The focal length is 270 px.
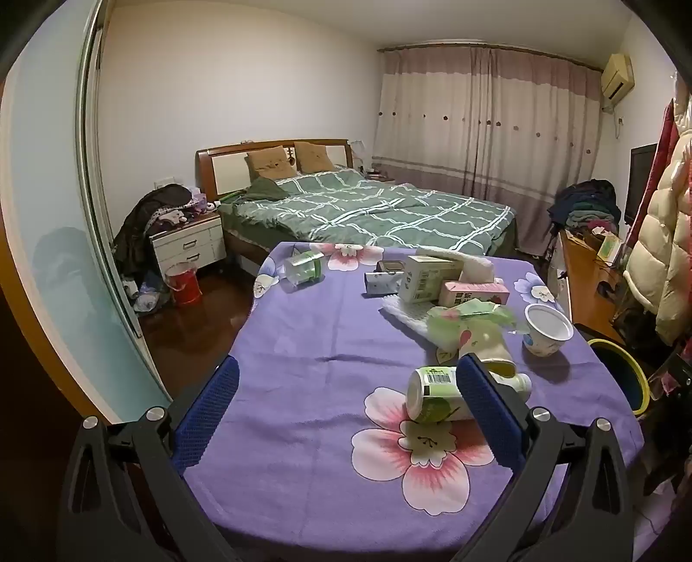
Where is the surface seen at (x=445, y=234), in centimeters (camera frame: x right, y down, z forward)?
(52.8, -26.8, 129.8)

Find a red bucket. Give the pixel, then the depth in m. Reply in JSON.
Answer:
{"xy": [184, 283], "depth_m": 1.667}

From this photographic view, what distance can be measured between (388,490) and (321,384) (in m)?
0.157

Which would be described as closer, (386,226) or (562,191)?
(386,226)

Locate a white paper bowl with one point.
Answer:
(547, 330)

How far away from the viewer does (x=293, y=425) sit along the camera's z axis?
263 millimetres

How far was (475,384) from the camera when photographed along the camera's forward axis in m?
0.088

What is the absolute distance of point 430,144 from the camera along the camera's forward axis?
9.996 feet

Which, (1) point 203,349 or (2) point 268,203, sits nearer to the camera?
(1) point 203,349

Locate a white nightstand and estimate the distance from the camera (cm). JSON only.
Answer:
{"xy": [187, 246], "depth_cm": 178.0}

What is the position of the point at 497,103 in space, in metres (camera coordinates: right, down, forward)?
(1.837, -2.181, 2.242)

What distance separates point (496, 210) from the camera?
6.305 ft

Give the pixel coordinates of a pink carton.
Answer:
[473, 294]

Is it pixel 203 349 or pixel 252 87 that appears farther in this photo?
pixel 252 87

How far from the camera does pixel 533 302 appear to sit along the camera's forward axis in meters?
0.468

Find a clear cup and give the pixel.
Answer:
(305, 268)

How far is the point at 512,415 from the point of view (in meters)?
0.064

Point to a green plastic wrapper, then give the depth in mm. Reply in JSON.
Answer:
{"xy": [473, 316], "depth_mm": 301}

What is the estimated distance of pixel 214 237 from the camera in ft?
6.372

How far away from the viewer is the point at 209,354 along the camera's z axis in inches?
53.76

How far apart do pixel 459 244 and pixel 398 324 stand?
899mm

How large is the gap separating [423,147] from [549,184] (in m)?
1.728

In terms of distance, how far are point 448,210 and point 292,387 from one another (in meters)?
1.790
